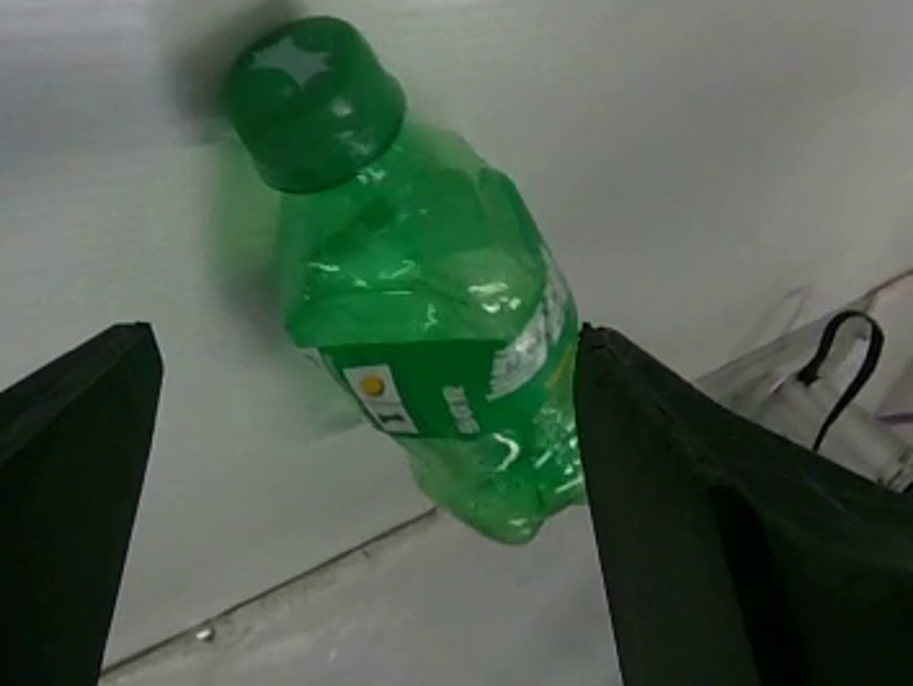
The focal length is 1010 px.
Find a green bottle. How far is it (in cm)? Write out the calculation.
Position in the image: (424, 287)
Opposite edges: (316, 359), (515, 187)
Apparent size = √((515 - 316)² + (359 - 187)²) = 263 px
Actual size ≈ 6.0 cm
Distance = focal length · actual size / apparent size = 1010 · 6.0 / 263 = 23.0 cm
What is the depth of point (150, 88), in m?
0.190
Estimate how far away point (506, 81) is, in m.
0.260
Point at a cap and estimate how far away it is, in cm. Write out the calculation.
Position in the image: (315, 107)
Opposite edges: (274, 31), (354, 172)
Apparent size = √((354 - 274)² + (172 - 31)²) = 162 px
Actual size ≈ 3.1 cm
Distance = focal length · actual size / apparent size = 1010 · 3.1 / 162 = 19.3 cm
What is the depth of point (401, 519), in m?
0.378
